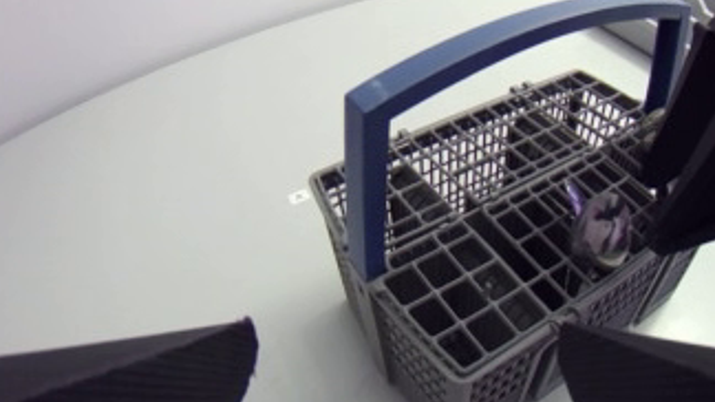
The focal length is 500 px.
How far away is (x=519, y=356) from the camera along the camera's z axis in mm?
207

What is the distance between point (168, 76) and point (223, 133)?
204 mm

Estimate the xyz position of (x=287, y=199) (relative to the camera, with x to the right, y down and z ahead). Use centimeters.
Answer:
(-6.3, -0.1, 44.8)

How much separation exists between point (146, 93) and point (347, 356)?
485 millimetres

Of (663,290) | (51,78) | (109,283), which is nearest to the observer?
(663,290)

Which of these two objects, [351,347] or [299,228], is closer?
[351,347]

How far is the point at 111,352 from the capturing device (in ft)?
0.221

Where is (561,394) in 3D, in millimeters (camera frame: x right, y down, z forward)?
(130, 126, 287)

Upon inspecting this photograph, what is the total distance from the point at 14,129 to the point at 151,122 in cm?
27.5

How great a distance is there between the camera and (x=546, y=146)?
291mm

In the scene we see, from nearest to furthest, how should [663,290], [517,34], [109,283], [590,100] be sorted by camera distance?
[517,34], [663,290], [590,100], [109,283]

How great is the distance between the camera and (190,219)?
17.64 inches

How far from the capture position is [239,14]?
2.295 feet

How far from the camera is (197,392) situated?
8.1cm

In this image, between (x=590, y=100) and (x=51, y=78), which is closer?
(x=590, y=100)

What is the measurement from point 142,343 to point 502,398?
0.699 feet

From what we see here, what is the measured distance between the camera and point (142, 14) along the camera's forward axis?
2.067 feet

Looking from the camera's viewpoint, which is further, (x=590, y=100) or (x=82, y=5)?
(x=82, y=5)

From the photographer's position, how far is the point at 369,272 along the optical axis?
22.7 centimetres

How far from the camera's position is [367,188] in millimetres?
198

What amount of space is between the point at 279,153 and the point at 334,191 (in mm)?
227

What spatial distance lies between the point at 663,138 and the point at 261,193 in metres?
0.350

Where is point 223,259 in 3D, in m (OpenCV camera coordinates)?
(-0.112, 0.048, 0.408)
